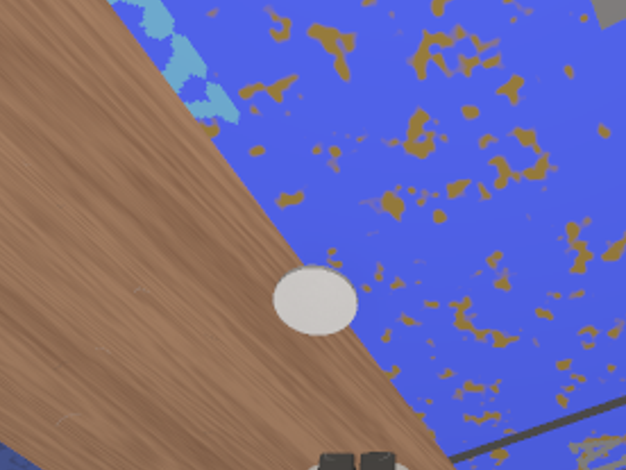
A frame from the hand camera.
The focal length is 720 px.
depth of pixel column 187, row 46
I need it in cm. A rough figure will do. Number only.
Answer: 16
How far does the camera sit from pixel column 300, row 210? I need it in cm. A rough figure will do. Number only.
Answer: 18
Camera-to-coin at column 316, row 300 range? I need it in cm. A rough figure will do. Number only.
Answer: 19
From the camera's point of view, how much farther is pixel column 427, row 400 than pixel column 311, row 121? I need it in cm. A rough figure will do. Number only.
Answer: 4
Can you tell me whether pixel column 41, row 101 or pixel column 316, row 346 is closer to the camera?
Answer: pixel column 41, row 101
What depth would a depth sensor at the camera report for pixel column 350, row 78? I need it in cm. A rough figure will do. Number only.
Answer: 16
